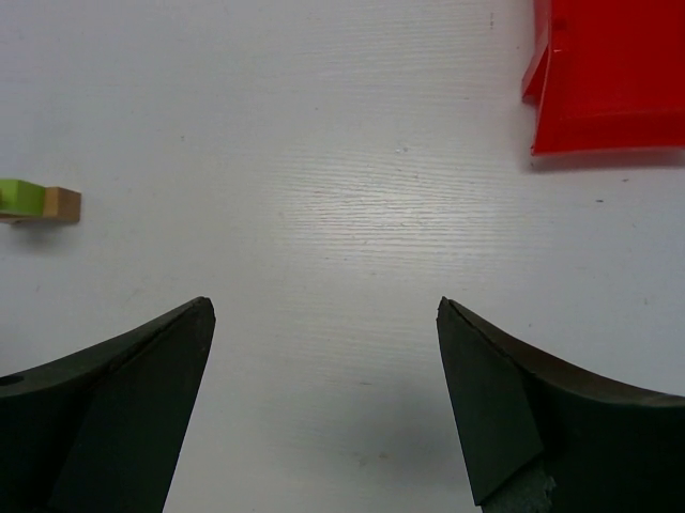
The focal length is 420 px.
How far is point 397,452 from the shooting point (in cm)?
30.0

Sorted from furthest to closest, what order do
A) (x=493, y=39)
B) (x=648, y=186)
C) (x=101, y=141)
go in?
(x=101, y=141) → (x=493, y=39) → (x=648, y=186)

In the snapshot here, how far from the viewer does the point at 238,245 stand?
1.103 ft

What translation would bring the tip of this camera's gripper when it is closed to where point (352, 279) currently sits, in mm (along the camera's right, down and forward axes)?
(14, -4, 167)

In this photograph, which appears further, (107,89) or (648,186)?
(107,89)

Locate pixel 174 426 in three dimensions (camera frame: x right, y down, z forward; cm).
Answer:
(-4.7, 4.6, 11.8)

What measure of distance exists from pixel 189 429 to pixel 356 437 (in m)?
0.135

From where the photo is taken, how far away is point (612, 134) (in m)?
0.254

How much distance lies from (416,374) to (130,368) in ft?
0.785

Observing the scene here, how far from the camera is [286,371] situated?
0.320 metres

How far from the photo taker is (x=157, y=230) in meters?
0.351

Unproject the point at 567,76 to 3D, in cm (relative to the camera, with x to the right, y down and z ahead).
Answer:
(12.7, -10.5, 23.3)

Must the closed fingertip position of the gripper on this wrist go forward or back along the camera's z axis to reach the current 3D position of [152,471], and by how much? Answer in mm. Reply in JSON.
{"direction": "back", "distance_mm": 46}

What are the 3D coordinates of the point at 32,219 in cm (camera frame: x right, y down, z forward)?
(-27.3, -3.8, 36.4)

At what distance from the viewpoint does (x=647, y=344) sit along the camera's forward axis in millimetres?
274

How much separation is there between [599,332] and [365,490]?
197mm

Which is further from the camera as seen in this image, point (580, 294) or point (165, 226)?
point (165, 226)

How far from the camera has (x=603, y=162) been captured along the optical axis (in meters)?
0.288

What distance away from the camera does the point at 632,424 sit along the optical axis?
0.052 metres

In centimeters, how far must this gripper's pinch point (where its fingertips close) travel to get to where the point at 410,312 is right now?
16.7

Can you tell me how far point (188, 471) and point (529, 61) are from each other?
407 mm

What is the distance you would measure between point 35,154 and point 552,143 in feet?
1.422

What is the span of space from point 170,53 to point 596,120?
1.106 ft

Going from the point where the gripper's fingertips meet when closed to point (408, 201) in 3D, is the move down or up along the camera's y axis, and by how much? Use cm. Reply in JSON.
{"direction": "up", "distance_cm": 6.2}

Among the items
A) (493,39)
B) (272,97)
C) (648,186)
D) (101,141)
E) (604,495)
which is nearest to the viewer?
(604,495)

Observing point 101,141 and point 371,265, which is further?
point 101,141

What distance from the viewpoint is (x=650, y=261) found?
0.278 meters
